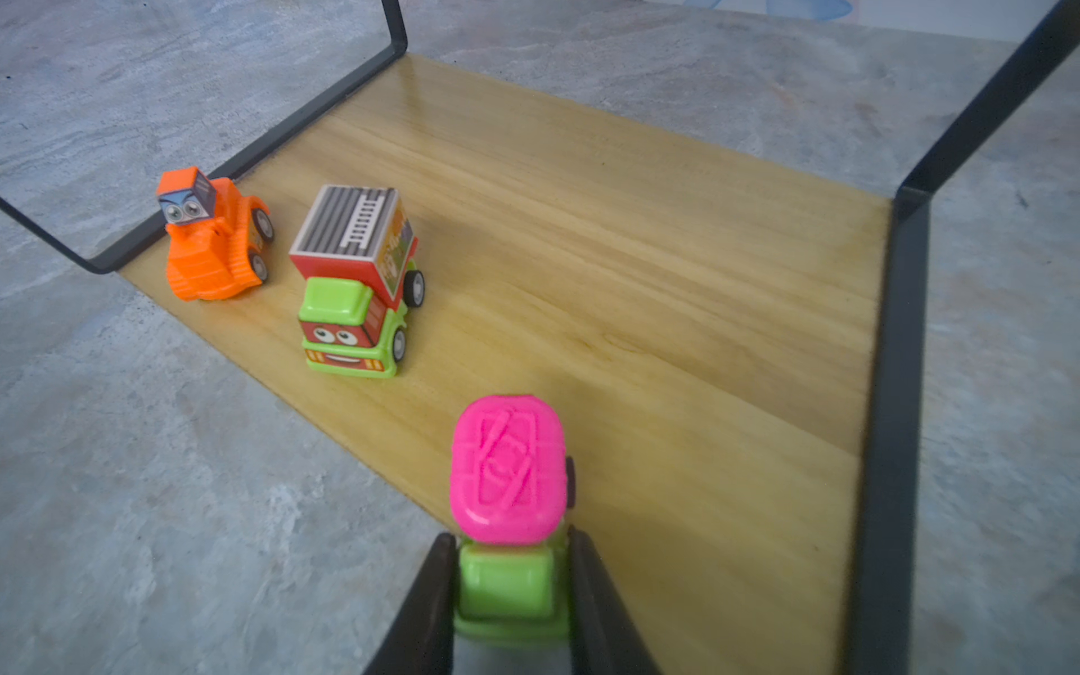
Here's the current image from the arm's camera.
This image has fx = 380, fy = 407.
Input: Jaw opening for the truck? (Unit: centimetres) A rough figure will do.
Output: 4 cm
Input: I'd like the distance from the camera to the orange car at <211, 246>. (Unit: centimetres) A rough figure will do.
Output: 14 cm
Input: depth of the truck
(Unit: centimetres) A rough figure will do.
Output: 11 cm
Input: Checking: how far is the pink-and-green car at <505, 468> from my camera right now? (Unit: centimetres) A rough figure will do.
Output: 8 cm
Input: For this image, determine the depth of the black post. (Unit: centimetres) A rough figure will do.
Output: 12 cm
